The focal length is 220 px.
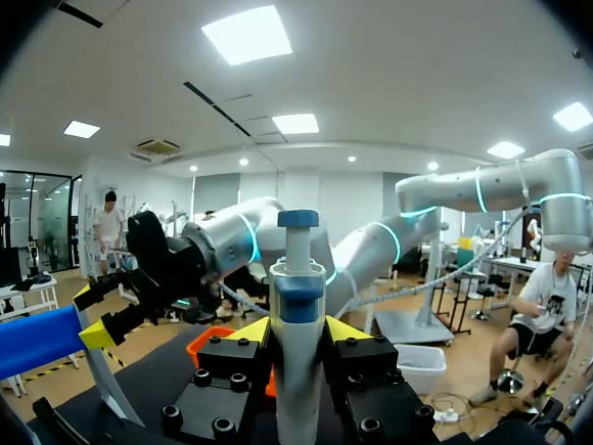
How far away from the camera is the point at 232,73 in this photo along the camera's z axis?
1.72m

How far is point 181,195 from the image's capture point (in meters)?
5.79

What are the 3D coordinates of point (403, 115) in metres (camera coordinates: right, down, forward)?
(1.416, -1.457, 2.395)

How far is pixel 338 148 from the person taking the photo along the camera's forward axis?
3804mm

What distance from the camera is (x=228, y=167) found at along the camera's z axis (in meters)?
5.06

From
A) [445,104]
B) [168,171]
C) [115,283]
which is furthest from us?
[168,171]

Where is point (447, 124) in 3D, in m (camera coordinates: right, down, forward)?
(2.125, -1.437, 2.302)

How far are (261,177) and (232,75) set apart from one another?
12.737 ft

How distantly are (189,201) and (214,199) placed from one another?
3.252ft

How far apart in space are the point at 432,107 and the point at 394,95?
568mm

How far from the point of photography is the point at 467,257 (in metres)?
1.79

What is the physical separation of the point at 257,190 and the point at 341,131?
305.8 centimetres

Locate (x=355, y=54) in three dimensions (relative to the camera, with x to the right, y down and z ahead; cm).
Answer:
(51.3, -149.0, 143.8)

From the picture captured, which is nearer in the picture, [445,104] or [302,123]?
[445,104]

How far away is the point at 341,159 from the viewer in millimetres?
4414

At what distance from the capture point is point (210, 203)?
591.5 cm

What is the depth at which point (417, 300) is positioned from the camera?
118.84 inches

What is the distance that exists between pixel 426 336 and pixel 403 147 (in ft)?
10.03

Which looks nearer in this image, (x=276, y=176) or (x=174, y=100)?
(x=174, y=100)

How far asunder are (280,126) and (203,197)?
393.2 cm

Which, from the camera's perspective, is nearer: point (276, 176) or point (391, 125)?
point (391, 125)

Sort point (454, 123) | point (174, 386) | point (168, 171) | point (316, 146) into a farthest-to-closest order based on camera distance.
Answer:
point (168, 171) > point (316, 146) > point (454, 123) > point (174, 386)

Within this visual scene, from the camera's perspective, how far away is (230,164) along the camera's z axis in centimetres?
484.8
